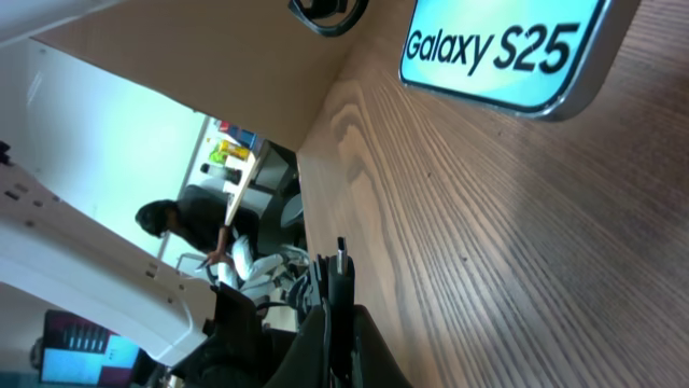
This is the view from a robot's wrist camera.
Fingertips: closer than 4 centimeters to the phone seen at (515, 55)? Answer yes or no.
No.
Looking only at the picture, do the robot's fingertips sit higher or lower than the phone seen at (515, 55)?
Lower.
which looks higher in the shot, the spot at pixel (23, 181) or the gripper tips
The spot at pixel (23, 181).
